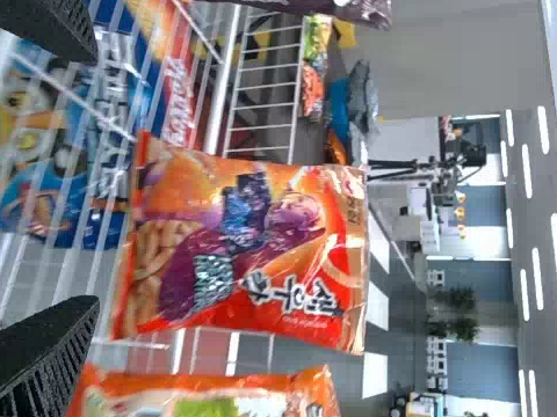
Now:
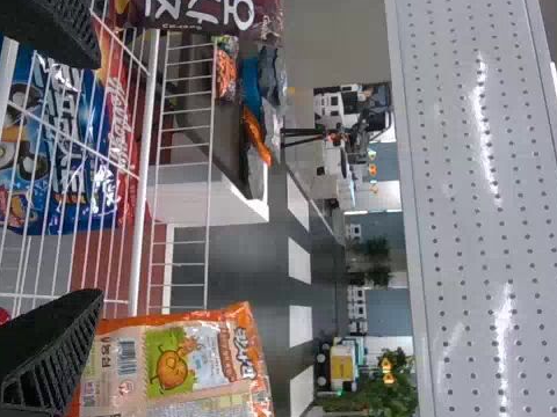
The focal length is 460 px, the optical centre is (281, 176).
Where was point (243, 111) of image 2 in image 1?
[328, 136]
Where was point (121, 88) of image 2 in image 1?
[183, 73]
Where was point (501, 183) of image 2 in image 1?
out of view
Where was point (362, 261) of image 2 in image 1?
[445, 310]
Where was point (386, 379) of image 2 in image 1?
out of view
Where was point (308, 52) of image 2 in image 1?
[400, 79]
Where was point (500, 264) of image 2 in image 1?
out of view
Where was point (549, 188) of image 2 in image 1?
out of view
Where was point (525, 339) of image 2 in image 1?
out of view
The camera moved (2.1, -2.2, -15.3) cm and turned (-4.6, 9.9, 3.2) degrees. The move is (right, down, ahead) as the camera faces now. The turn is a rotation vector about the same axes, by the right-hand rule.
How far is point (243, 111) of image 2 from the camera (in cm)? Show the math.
In image 1: (328, 136)
Lens distortion: small
With the camera's turn undone = (328, 136) rotated by (4.6, -9.9, -3.2) degrees = (245, 98)
Disparity in y = 98 − 111 = -13 px
Pixels from centre = 98 − 176 = -78 px
Depth = (focal length × move down − pixels from centre × move ahead) / disparity = (460 × (-2.2) − (-78) × (-15.3)) / (-13) = (-1012 − 1193.4) / (-13) = -2205.4 / (-13) = 169.6 cm
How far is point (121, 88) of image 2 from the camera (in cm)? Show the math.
In image 1: (183, 73)
Lens distortion: small
With the camera's turn undone = (183, 73) rotated by (4.6, -9.9, -3.2) degrees = (85, 35)
Disparity in y = 35 − 88 = -53 px
Pixels from centre = 35 − 176 = -141 px
Depth = (focal length × move down − pixels from centre × move ahead) / disparity = (460 × (-2.2) − (-141) × (-15.3)) / (-53) = (-1012 − 2157.3) / (-53) = -3169.3 / (-53) = 59.8 cm
